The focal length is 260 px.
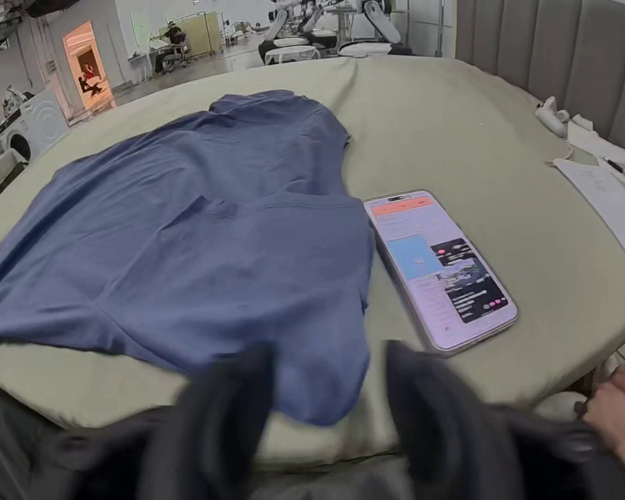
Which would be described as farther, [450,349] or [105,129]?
[105,129]

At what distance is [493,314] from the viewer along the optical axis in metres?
0.144

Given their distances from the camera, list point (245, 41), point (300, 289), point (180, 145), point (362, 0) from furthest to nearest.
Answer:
point (245, 41) → point (362, 0) → point (180, 145) → point (300, 289)

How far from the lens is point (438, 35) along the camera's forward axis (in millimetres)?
2274

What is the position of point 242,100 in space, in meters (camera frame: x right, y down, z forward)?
(-0.138, -0.283, 0.443)

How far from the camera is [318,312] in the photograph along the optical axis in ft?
0.529

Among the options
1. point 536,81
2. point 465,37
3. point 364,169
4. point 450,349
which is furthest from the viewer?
point 465,37

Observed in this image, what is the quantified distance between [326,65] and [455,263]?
2.745 ft

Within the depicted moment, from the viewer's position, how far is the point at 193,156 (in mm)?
337

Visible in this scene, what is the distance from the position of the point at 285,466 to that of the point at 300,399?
0.140 ft

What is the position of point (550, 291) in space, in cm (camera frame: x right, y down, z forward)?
(18.6, 3.6, 15.1)

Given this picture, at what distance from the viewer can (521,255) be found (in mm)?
178

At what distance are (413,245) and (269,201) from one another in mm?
127

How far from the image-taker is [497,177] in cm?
24.9

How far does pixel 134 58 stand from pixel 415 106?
7789 millimetres

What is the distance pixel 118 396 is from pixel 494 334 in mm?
263

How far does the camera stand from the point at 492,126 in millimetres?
340

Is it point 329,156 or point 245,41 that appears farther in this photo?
point 245,41

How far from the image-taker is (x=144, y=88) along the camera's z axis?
4470 mm

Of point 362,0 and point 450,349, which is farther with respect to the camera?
point 362,0

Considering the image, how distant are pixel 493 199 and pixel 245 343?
0.854 feet

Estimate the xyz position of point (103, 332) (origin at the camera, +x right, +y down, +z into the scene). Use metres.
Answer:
(-0.167, 0.068, 0.163)

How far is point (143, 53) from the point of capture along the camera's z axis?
4.673 metres
